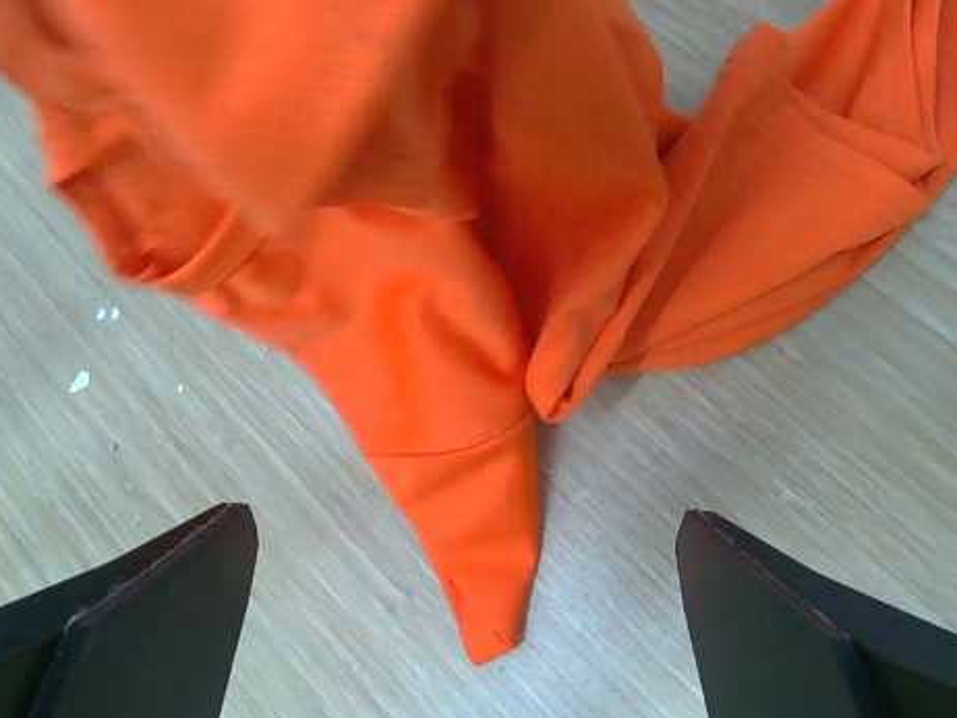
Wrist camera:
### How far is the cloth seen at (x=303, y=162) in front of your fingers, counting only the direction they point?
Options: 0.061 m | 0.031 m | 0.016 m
0.031 m

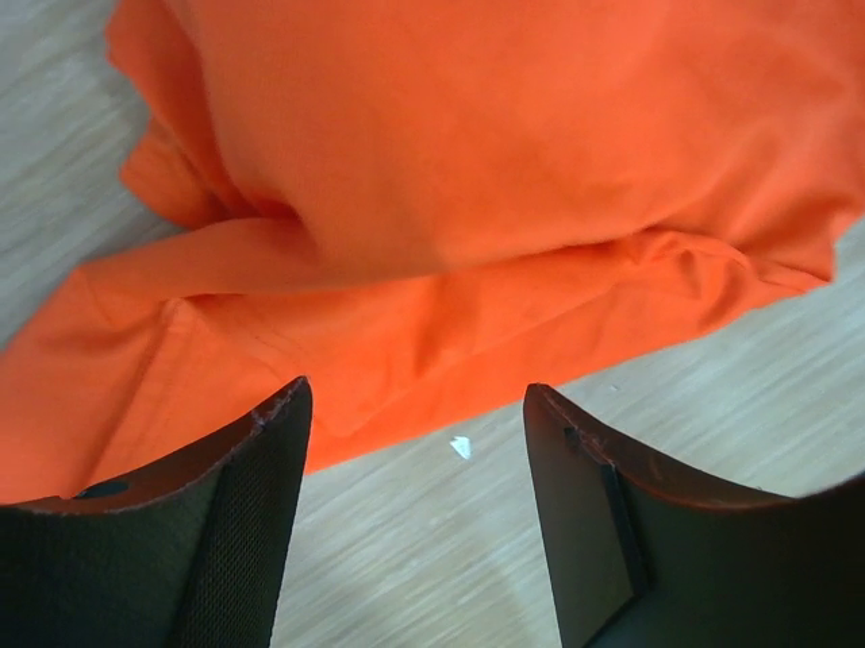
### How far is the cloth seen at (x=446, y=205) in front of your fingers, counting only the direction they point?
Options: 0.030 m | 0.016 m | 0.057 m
0.057 m

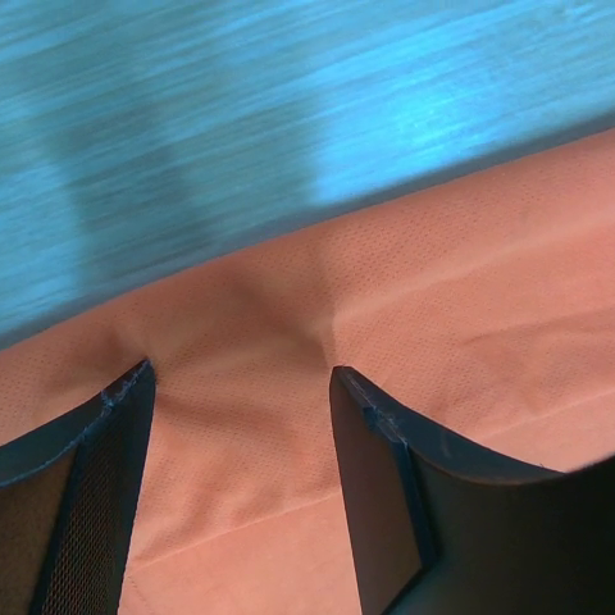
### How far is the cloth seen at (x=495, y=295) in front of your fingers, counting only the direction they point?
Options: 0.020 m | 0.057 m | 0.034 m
0.020 m

